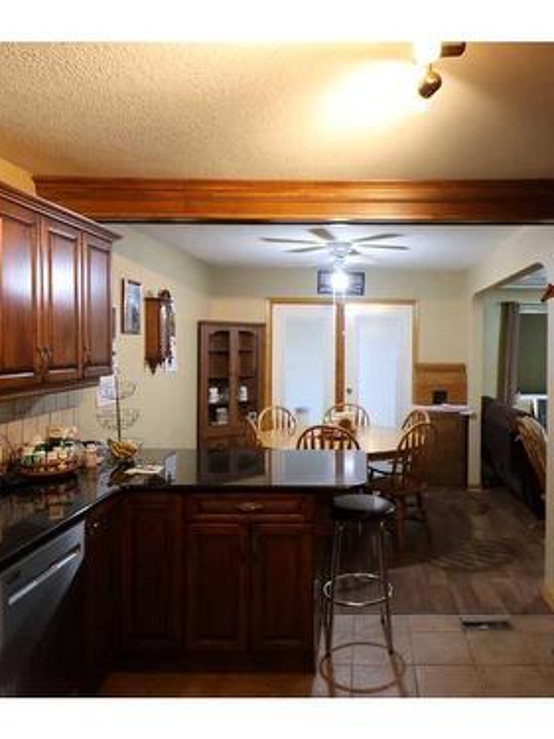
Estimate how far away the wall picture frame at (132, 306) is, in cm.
437.1
